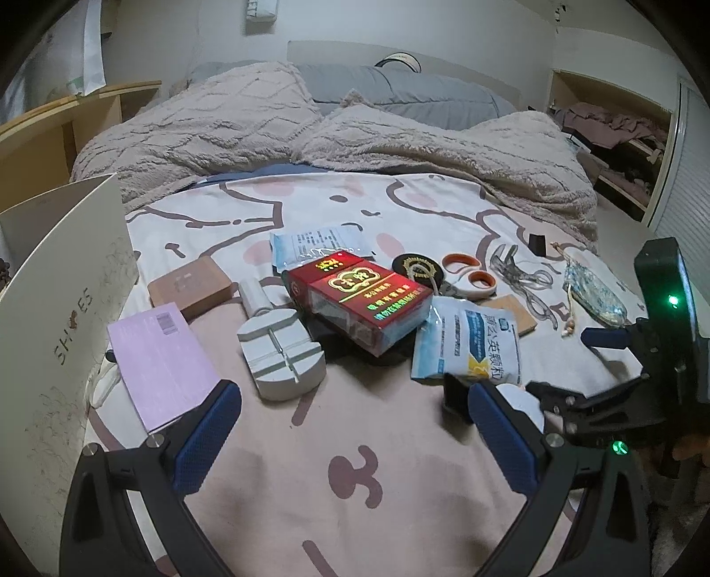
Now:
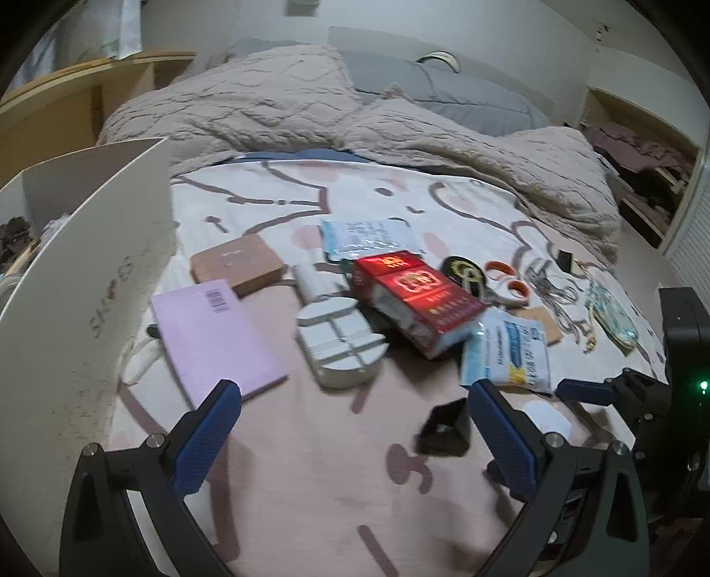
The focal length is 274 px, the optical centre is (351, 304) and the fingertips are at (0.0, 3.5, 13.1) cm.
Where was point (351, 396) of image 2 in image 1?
[293, 407]
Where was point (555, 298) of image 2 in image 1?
[526, 284]
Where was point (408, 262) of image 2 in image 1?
[345, 262]
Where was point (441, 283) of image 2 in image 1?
[381, 277]
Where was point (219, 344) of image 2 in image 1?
[166, 364]
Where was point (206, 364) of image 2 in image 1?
[155, 385]
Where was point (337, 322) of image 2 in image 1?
[274, 334]
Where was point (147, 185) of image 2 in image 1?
[97, 221]
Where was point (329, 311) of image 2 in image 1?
[268, 324]
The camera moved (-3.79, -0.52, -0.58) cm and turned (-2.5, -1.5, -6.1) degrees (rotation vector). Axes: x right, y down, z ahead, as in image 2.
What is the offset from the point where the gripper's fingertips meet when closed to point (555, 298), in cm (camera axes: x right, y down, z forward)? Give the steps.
Same point in image 1: (526, 284)
Lens distortion: too large to triangulate
Estimated depth: about 25.2 cm
Right of the camera: about 23.5 cm
Down from the camera: about -0.8 cm
From the fingertips = (right, down, depth) - fingertips = (23.5, -0.8, 25.2) - (0.0, 3.5, 13.1) = (23.5, -4.3, 12.1) cm
If I closed now, would that point be between the fingertips? no
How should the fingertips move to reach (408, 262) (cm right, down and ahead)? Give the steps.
Same point in image 1: (345, 262)
Lens distortion: small
Corrected for the turn = (345, 262) rotated by (2.5, 1.5, 6.1) degrees = (357, 250)
Disparity in x = 357 - 408 = -51 px
Pixels from centre = 357 - 351 = 6 px
Depth = (focal length * move right - pixels from centre * move ahead) / disparity = (274 * (-3.79) - 6 * (-0.58)) / (-51) = (-1038.46 - (-3.48)) / (-51) = -1034.98 / (-51) = 20.3 cm
Right of the camera = (x - centre x) * depth / focal length = (408 - 351) * 20.3 / 274 = 4.2 cm
Down from the camera = (y - centre y) * depth / focal length = (262 - 304) * 20.3 / 274 = -3.1 cm
From the fingertips = (right, down, depth) - fingertips = (4.2, -3.1, 20.3) - (0.0, 3.5, 13.1) = (4.2, -6.6, 7.2) cm
If I closed now, would that point be between the fingertips? no
